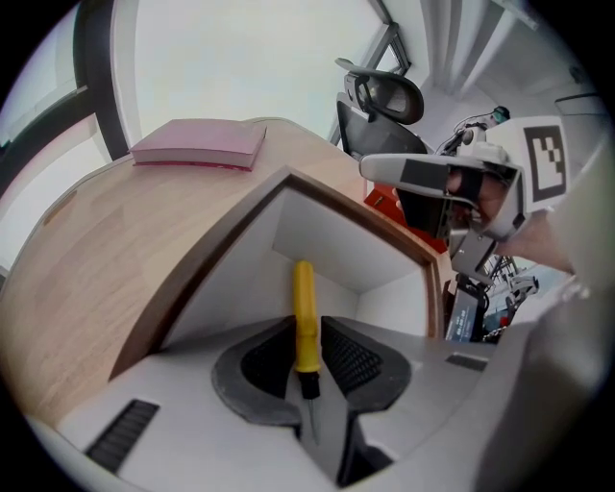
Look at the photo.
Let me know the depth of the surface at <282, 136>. 321 mm
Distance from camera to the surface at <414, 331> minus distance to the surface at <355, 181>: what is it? -238 mm
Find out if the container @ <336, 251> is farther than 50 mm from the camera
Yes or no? yes
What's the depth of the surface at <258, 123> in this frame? 337 mm
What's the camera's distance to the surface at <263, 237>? 97 mm
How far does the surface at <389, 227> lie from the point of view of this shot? 84 mm
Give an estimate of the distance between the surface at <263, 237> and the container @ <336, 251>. 57 mm
